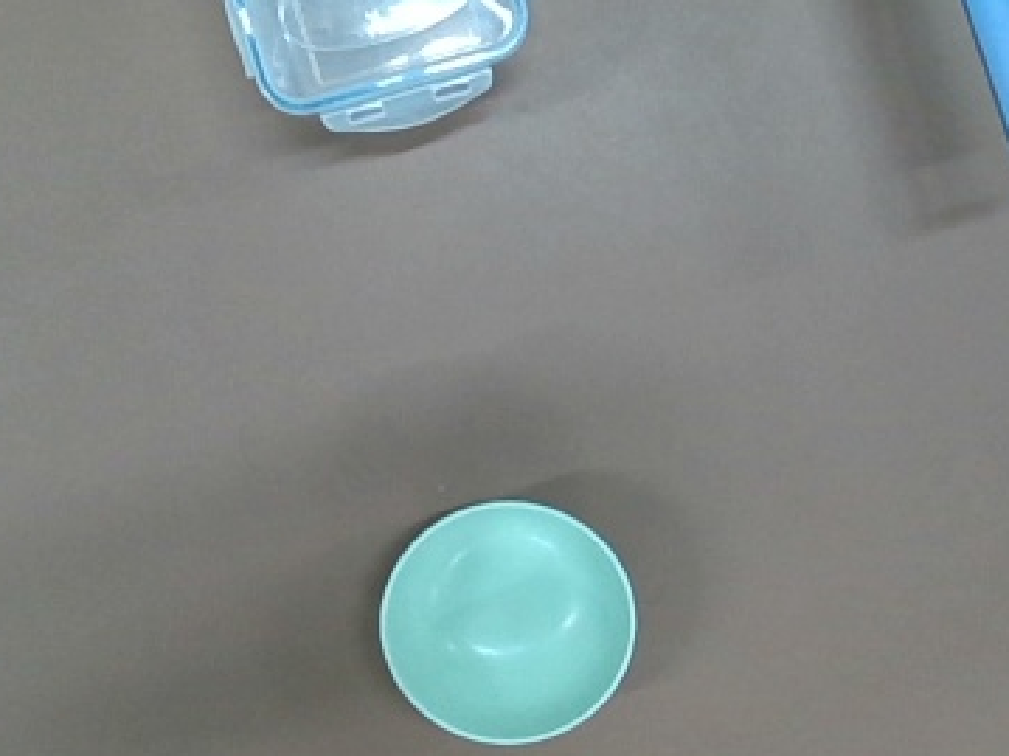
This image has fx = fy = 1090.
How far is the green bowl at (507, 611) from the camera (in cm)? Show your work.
True size ≈ 13.7 cm
Edge pixels: (380, 622), (633, 622)
Size in the image = 633 - 380 = 253 px
Distance from the camera = focal length × true size / size in the image = 1090 × 13.7 / 253 = 59.0 cm
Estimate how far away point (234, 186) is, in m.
0.573
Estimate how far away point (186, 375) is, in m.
0.590
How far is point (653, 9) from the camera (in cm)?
56.5
